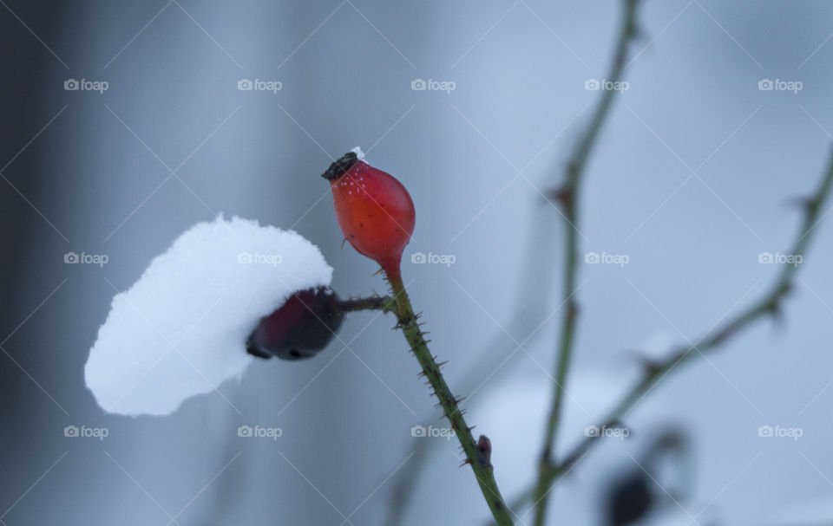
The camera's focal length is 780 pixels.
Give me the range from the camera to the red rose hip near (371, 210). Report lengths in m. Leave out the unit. 0.105
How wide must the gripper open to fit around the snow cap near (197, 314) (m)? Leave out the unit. 0.024
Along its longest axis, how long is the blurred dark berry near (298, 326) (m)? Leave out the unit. 0.016
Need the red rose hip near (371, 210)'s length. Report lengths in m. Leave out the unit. 0.018
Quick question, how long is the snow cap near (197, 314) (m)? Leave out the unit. 0.044
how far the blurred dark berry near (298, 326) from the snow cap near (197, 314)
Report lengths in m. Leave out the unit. 0.019
